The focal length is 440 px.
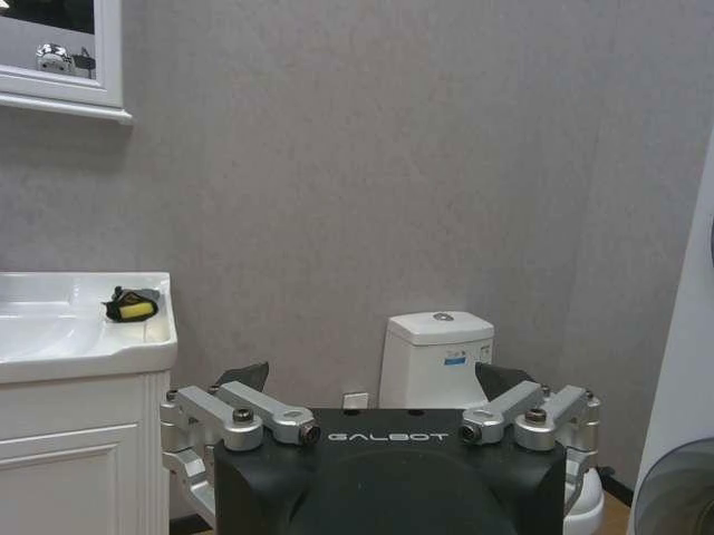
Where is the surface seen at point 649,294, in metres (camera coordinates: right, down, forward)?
(0.886, 0.069, 1.279)

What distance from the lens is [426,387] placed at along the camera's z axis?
1047 millimetres

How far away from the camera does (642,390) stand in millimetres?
1372

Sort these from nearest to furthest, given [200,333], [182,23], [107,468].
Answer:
[107,468] < [182,23] < [200,333]

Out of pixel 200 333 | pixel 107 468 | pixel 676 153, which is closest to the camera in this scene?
pixel 107 468

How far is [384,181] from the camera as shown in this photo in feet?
3.41

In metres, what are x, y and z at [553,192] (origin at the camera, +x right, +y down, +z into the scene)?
(0.595, -0.233, 1.272)

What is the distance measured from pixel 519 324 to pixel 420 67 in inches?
31.51

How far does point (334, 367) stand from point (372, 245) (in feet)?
1.05

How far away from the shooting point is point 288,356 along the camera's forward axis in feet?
3.42

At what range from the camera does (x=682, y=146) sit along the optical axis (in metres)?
1.19

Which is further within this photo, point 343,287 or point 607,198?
point 607,198

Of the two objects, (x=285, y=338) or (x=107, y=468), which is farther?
(x=285, y=338)

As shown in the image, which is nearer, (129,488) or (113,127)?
(129,488)

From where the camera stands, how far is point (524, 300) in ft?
4.32

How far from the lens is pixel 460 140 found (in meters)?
1.10

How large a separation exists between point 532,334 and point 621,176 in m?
0.54

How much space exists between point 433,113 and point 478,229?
33.5cm

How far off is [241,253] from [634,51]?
122.7 cm

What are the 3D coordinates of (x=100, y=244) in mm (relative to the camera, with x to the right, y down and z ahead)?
(-474, -51, 818)

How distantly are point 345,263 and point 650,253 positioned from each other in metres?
0.91

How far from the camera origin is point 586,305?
136.7 cm

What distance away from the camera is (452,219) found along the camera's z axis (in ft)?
3.77
